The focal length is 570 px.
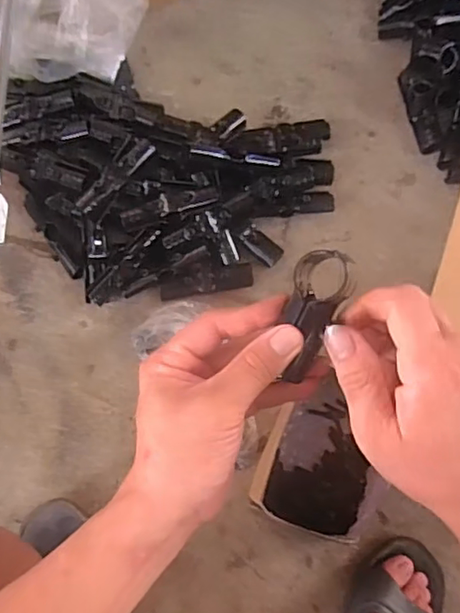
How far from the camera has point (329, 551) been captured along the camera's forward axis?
28.32 inches

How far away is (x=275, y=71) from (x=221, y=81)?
0.092 meters

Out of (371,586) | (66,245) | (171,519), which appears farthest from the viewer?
(66,245)

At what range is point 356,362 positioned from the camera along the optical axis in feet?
1.057

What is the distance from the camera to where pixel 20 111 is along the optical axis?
0.833m

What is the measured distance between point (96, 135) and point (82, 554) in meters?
0.663

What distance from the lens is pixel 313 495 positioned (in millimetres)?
727

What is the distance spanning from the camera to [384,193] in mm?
879

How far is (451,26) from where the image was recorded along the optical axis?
89.2cm

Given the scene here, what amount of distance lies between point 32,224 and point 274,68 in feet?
1.474

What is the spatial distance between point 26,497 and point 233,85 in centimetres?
67.3

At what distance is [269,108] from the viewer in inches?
35.39

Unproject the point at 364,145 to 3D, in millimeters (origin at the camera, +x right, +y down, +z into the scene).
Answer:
(198, -236, 896)

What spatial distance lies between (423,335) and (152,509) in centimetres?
17.4

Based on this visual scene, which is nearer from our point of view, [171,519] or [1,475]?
[171,519]

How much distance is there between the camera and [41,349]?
0.768m

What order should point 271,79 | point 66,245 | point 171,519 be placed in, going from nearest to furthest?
point 171,519, point 66,245, point 271,79

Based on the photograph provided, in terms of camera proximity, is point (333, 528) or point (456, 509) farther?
point (333, 528)

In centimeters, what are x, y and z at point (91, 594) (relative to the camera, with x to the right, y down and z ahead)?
(-7.6, 15.8, 29.5)

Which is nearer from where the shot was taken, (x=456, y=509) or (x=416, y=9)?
(x=456, y=509)

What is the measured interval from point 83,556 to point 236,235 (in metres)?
0.567

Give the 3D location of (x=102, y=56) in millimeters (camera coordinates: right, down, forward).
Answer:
(-182, -348, 822)

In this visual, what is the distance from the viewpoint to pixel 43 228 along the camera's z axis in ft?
2.565
